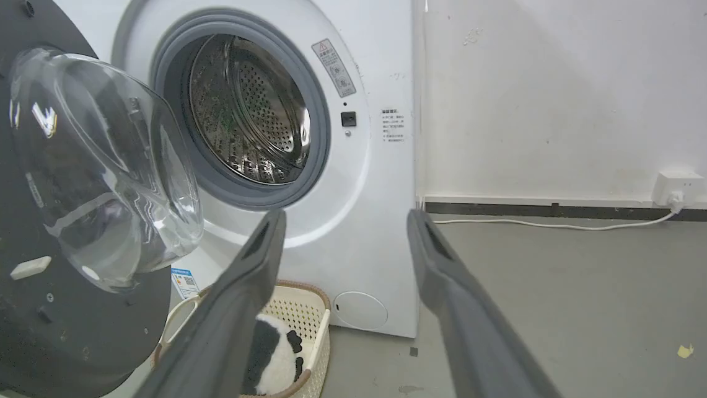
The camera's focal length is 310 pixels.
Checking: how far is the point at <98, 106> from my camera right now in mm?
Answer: Around 306mm
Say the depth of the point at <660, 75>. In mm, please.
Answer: Around 755mm
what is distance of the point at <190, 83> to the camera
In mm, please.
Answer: Around 583mm
